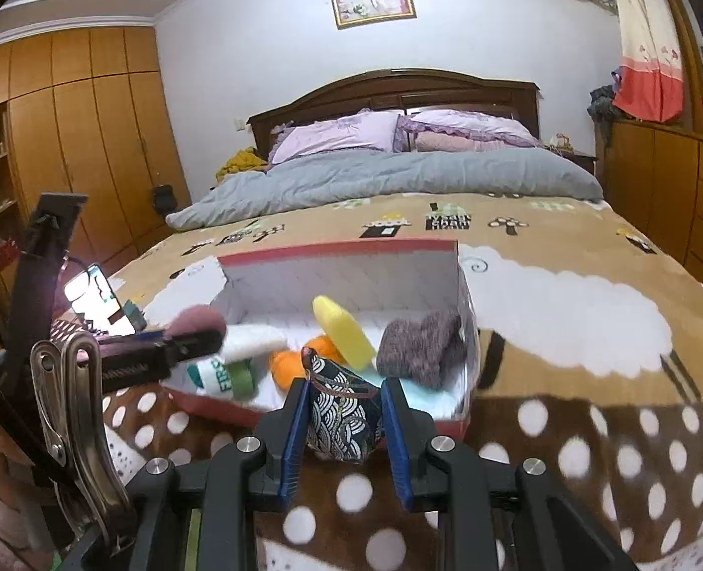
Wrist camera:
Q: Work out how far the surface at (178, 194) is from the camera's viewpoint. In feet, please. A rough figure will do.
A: ~8 feet.
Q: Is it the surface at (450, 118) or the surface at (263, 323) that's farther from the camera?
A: The surface at (450, 118).
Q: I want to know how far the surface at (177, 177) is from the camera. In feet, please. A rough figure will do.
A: ~8 feet.
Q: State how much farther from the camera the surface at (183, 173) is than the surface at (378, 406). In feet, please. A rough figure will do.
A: ~8 feet.
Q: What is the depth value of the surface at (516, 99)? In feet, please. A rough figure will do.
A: ~5 feet.
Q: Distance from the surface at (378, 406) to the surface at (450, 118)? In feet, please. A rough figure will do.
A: ~5 feet.
